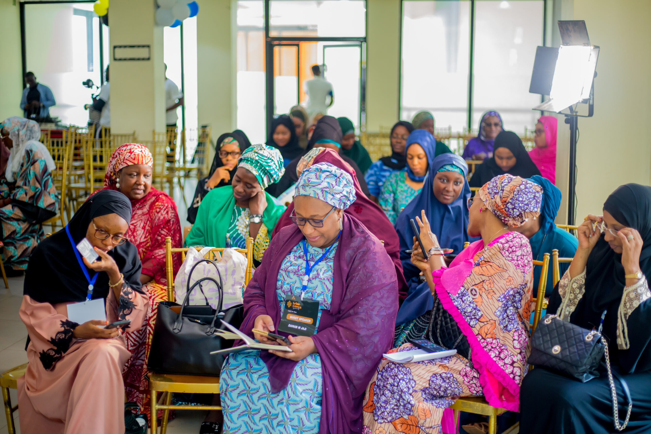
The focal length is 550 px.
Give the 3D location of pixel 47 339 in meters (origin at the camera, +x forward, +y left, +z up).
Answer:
(2.08, 1.04, -0.46)

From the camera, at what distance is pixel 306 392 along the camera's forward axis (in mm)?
1887

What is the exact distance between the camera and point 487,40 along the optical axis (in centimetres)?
997

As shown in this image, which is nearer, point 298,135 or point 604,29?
point 604,29

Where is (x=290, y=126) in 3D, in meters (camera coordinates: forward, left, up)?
(5.61, 0.35, 0.92)

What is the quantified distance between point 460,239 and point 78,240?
190 centimetres

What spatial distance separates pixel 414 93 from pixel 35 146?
7016 mm

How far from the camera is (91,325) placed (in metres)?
2.07

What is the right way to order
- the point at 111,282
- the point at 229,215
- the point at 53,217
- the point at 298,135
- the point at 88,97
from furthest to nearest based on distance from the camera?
the point at 88,97
the point at 298,135
the point at 53,217
the point at 229,215
the point at 111,282

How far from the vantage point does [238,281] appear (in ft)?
8.28

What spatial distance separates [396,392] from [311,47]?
9.24 meters

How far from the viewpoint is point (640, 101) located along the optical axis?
3797 millimetres

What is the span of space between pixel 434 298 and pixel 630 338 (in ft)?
2.33

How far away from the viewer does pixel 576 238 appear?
9.11 feet

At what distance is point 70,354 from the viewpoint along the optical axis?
6.81ft

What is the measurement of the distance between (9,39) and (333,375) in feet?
39.1

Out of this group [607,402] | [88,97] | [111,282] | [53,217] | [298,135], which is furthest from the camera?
[88,97]

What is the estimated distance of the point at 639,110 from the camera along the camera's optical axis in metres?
3.80

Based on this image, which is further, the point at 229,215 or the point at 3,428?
the point at 229,215

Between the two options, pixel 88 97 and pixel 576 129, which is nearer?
pixel 576 129

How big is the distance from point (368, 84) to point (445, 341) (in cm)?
821

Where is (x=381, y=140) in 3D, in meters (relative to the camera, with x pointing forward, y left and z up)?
(8.52, -0.86, 1.18)

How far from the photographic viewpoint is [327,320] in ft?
6.71
